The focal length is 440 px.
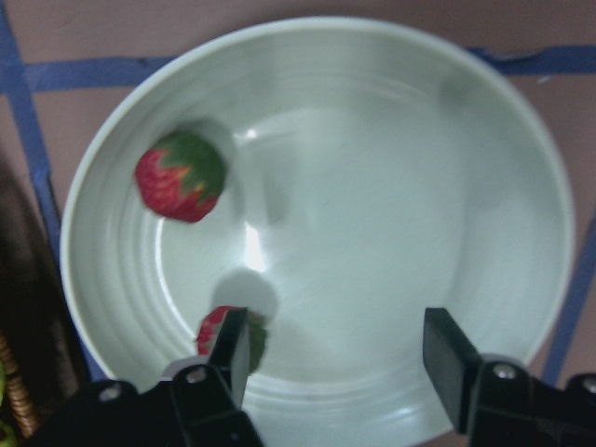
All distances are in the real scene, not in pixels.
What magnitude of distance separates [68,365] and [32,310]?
0.117 ft

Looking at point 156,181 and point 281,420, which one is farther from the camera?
point 281,420

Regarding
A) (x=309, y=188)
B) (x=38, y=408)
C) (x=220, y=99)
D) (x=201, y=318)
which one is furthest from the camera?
(x=38, y=408)

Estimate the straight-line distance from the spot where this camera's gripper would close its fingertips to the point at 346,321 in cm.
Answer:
4.4

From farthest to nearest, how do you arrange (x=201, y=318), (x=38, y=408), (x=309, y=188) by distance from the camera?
(x=38, y=408), (x=201, y=318), (x=309, y=188)

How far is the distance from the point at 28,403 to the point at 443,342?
0.568 ft

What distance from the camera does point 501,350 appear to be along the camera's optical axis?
192 mm

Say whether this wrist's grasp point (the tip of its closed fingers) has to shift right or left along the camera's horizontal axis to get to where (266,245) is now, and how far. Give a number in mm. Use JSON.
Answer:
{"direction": "left", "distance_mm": 28}

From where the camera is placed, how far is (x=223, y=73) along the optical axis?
0.145 metres

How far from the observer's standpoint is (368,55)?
14.1cm

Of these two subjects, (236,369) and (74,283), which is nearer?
(236,369)

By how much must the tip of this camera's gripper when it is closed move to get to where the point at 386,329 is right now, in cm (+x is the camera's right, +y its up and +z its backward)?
(2.6, -1.1, -4.3)

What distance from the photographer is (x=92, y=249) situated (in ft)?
0.561

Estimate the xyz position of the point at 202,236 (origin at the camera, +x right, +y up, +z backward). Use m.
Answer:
(-0.043, -0.006, -0.183)

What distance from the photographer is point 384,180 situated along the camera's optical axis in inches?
6.72

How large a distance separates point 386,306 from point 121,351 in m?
0.119

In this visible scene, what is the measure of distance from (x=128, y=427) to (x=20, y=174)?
13.1 cm

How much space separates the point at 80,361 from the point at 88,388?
14.3cm

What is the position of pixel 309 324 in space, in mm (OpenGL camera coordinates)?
(2, -48, -203)

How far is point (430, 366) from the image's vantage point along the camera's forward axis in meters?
0.151

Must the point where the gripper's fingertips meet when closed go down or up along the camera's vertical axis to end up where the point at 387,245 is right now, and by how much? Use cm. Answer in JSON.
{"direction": "up", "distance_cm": 2.9}

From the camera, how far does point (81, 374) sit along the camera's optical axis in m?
0.226

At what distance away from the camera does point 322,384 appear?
217 mm

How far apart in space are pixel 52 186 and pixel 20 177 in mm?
14

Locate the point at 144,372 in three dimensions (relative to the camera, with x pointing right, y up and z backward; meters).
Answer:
(-0.074, -0.069, -0.199)

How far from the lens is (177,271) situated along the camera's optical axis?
0.622ft

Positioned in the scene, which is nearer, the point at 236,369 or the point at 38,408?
the point at 236,369
